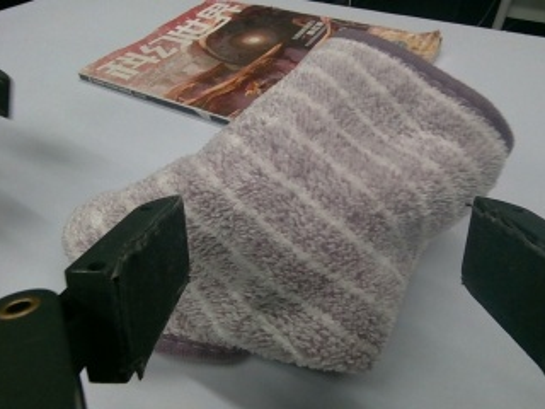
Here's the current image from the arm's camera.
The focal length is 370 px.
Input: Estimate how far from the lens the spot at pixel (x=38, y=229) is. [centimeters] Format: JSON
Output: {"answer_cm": 20.3}
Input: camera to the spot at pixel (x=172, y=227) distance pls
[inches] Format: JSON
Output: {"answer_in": 3.5}
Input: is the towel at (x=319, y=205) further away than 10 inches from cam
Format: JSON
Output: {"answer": false}
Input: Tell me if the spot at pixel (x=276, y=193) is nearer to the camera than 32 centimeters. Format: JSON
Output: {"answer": true}
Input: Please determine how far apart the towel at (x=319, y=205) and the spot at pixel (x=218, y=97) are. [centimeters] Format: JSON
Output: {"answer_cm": 17.8}
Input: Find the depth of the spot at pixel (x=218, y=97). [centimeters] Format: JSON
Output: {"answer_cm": 27.5}
